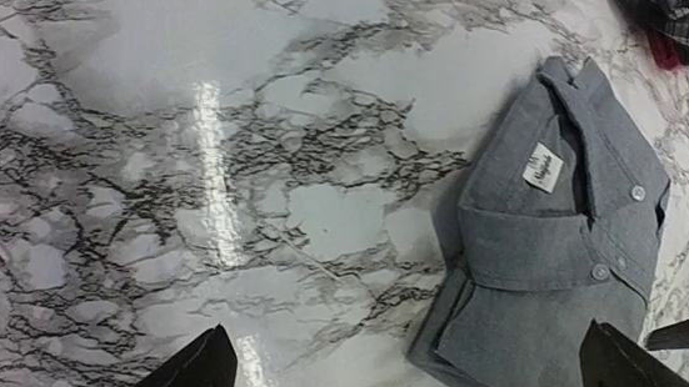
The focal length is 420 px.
### Please say which way the cloth at column 559, row 260 must be moved horizontally for it to be centred in this photo.
(a) left (b) right
a

### Seen in this image, does the gripper lie left or right of the small button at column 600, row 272?
(a) left (b) right
a

